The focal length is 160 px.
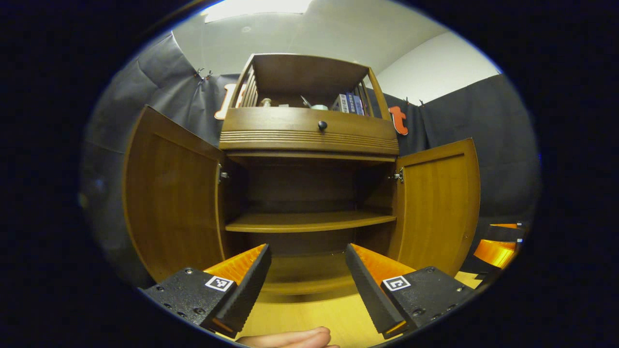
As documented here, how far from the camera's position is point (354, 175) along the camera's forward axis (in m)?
0.72

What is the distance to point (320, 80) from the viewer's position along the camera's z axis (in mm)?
617

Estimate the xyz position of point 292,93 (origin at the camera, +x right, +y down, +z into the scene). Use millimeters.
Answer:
(-90, -516, 728)

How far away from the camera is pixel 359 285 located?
0.266 feet

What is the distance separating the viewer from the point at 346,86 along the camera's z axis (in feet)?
2.14

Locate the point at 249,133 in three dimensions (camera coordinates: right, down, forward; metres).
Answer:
(-0.153, -0.126, 0.362)

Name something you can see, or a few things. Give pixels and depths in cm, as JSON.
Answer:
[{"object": "bare inner shelf", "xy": [309, 221], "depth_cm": 45.9}, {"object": "dark knob", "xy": [322, 125], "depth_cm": 37.0}, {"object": "brown wooden shoe cabinet", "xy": [309, 140], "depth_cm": 38.0}]

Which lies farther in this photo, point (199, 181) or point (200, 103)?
point (200, 103)

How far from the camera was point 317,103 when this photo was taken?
74.3cm

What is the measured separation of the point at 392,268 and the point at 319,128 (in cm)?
37.0

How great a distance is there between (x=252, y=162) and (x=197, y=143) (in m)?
0.26

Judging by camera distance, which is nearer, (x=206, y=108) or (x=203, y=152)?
(x=203, y=152)

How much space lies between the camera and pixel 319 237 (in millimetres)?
681

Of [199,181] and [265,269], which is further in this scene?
[199,181]

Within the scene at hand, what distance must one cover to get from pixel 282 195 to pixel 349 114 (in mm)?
479

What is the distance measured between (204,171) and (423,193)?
523mm

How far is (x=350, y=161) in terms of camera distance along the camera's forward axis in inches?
17.59

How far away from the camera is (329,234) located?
0.69 m
